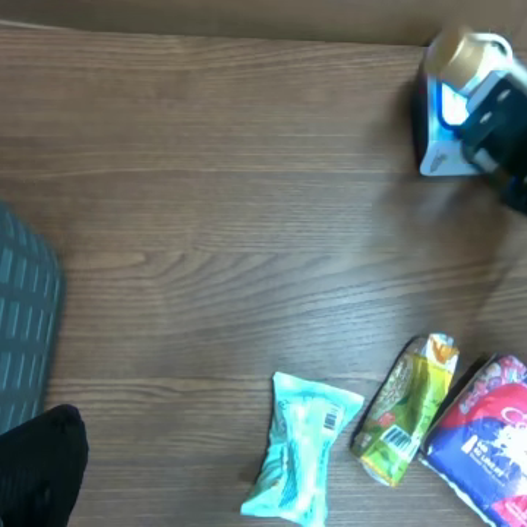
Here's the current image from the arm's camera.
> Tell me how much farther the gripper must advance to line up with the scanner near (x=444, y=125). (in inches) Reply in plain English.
Roughly 16 inches.
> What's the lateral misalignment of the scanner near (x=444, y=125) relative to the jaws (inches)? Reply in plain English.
4 inches right, approximately.
